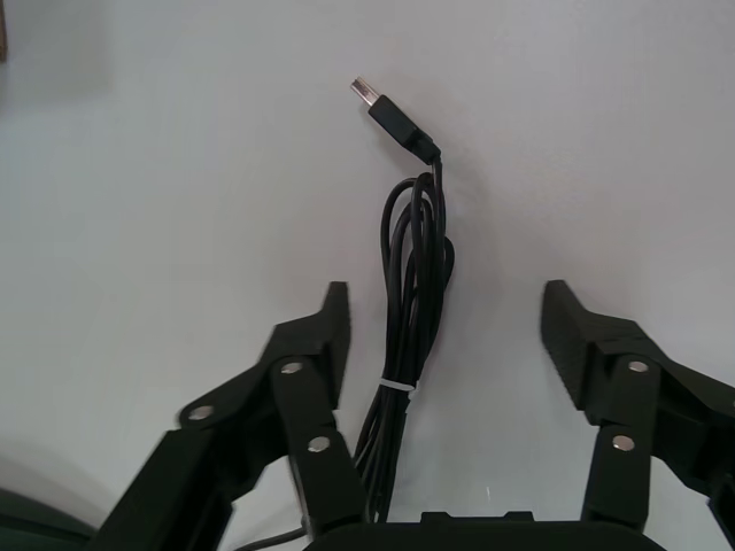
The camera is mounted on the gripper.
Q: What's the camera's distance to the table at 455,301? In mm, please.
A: Estimated at 191 millimetres.
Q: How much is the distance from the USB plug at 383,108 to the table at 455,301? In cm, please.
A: That's roughly 7.6 centimetres.
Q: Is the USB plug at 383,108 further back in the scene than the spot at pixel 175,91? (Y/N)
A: N
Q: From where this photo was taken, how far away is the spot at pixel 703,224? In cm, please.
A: Close to 16.8 centimetres.
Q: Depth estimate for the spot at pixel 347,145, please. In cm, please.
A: Roughly 19.6 centimetres.
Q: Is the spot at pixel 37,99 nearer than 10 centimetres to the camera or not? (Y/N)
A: N
